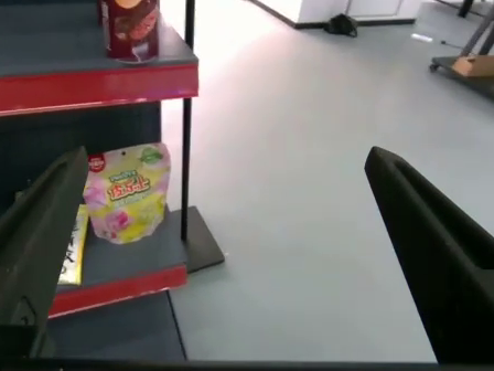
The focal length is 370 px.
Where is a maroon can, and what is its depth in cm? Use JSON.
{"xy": [128, 50], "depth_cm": 42.0}
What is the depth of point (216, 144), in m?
1.854
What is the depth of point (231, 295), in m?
1.235
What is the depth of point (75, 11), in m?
0.592
